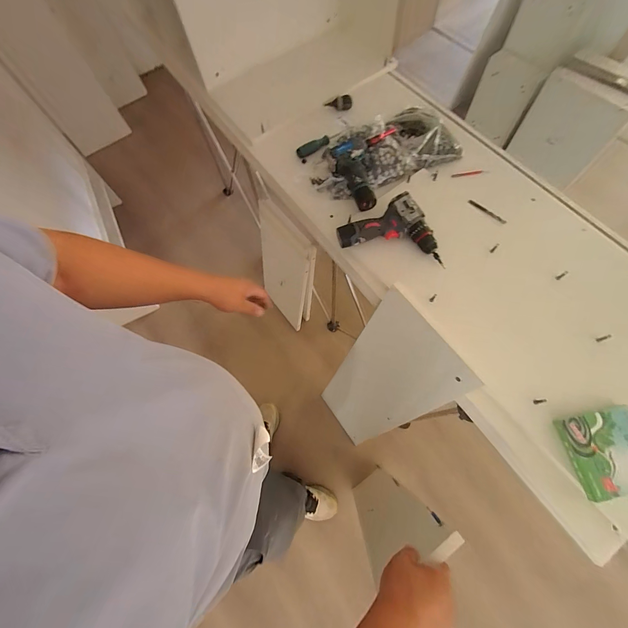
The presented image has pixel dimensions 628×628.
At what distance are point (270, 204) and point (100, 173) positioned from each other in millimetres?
1864

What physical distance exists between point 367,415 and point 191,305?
1.080 m

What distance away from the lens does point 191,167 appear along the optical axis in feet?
8.037

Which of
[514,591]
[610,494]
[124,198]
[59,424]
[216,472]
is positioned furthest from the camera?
[124,198]

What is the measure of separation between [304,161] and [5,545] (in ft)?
3.467

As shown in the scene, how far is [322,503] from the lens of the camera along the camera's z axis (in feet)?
4.304

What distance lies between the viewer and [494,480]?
1.388 m

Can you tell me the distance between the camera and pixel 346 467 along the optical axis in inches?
54.97

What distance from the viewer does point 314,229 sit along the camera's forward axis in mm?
937

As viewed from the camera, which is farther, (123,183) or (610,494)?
(123,183)

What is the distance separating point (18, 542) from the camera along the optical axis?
165 millimetres

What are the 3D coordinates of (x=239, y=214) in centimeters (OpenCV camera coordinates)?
(-54.6, -73.0, 226.4)

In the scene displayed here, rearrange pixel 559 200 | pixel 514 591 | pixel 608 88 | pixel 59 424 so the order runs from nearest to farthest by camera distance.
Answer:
pixel 59 424
pixel 559 200
pixel 514 591
pixel 608 88

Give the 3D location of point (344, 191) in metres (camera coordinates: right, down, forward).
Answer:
(0.091, -0.363, 0.915)

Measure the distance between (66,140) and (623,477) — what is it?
3025 millimetres

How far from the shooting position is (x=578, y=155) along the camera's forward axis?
1.935 metres

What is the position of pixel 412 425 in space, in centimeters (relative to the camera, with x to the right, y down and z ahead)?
(44.6, 50.8, 140.6)

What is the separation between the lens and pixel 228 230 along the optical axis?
2.260m

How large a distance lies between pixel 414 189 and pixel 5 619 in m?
1.024

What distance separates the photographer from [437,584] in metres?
0.434

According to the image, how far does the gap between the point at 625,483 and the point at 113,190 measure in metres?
2.940

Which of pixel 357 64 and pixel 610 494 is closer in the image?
pixel 610 494
